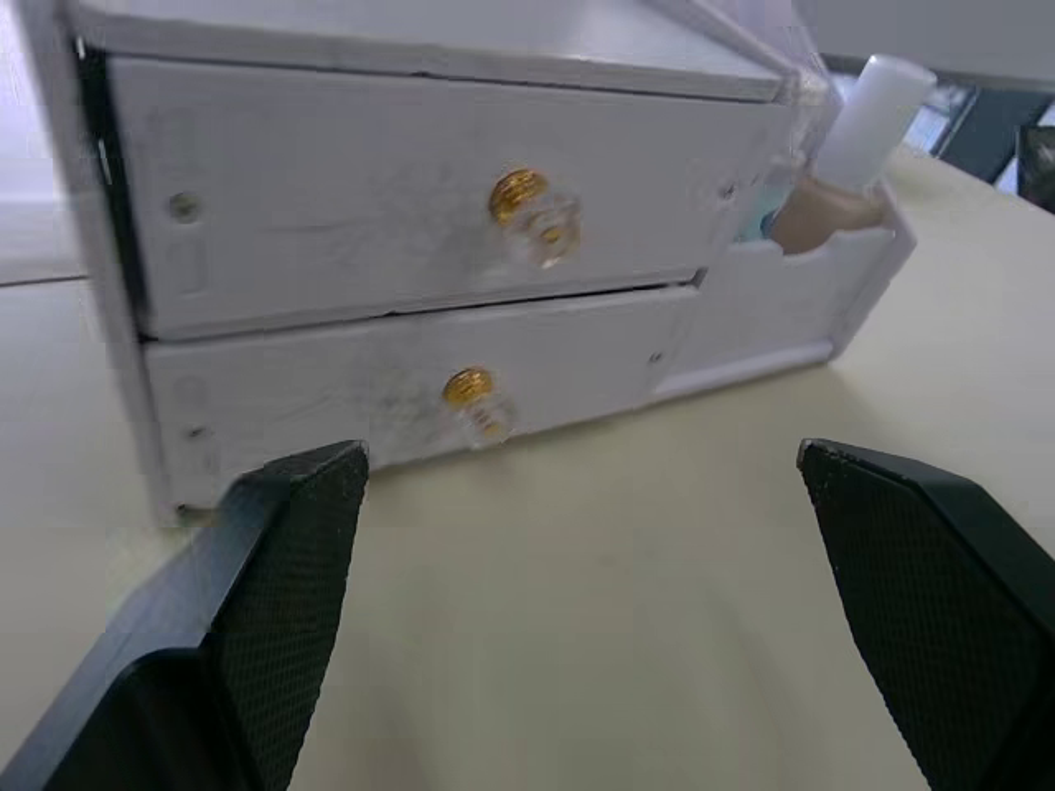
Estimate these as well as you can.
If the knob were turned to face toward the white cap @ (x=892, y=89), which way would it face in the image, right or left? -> right
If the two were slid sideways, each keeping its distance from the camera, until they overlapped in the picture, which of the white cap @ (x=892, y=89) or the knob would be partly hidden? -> the white cap
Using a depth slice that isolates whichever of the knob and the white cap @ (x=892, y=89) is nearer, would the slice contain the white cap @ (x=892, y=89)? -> no
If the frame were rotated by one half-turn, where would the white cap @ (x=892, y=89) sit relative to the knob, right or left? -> left
